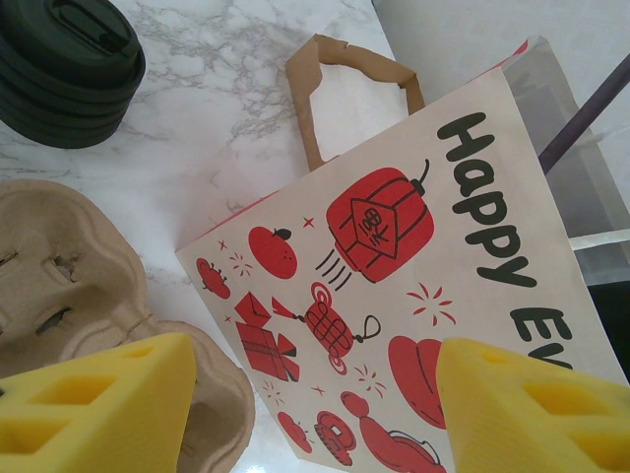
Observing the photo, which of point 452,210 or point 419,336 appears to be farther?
point 419,336

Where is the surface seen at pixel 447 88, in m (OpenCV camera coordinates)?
(0.234, -0.256, 0.671)

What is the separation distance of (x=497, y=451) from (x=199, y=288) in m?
0.279

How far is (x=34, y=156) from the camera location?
0.886ft

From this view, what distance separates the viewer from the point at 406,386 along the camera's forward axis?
21.8 cm

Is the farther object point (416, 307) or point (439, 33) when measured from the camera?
point (439, 33)

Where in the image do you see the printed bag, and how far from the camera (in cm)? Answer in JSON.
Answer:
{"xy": [394, 255], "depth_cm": 19.1}

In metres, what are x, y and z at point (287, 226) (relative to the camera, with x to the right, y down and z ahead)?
(-0.015, -0.005, 0.232)

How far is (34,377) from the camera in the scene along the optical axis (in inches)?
2.69

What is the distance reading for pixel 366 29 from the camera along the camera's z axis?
0.611m

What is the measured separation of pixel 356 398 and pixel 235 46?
14.74 inches

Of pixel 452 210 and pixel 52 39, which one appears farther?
pixel 52 39

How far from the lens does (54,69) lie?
223 mm

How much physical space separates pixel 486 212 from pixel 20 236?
0.253m

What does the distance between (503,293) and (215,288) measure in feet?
0.694

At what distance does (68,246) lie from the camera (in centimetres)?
23.8

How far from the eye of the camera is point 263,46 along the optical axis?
449 mm

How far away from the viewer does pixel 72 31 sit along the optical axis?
232 mm
